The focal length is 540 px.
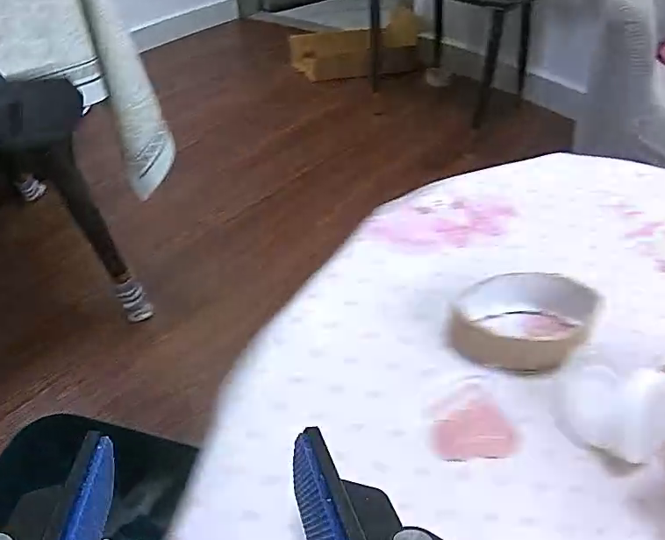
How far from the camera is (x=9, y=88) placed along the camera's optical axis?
0.105 metres

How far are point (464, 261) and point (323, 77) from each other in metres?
1.539

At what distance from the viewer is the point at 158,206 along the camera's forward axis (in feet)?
3.677

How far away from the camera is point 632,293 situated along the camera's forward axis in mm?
223

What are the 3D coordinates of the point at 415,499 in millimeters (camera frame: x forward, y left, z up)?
(151, -28, -67)

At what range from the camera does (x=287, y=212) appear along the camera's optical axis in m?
1.111

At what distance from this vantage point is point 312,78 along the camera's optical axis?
164.4 cm

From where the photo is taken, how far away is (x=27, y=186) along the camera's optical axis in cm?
110.3

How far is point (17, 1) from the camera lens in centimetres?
42.9

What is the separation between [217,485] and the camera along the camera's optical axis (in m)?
0.149

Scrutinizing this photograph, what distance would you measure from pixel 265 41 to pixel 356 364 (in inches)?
78.33

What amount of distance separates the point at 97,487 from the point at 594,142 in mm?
1065

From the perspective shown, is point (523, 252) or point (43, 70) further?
point (43, 70)

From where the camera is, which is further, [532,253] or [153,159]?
[153,159]

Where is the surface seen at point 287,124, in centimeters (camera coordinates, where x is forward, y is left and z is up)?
(140.0, 11.0, 38.6)

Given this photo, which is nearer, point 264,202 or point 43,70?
point 43,70

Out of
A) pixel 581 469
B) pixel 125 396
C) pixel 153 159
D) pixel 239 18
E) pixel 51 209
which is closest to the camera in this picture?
pixel 581 469

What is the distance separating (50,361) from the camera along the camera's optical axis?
79.7cm

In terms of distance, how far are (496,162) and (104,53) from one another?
1020mm

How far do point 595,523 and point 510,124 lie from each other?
1.475 metres

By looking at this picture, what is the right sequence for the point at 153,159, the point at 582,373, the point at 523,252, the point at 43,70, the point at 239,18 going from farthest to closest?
the point at 239,18 → the point at 153,159 → the point at 43,70 → the point at 523,252 → the point at 582,373

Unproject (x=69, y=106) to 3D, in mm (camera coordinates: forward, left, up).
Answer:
(119, 64, 43)

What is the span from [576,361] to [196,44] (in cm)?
205.1
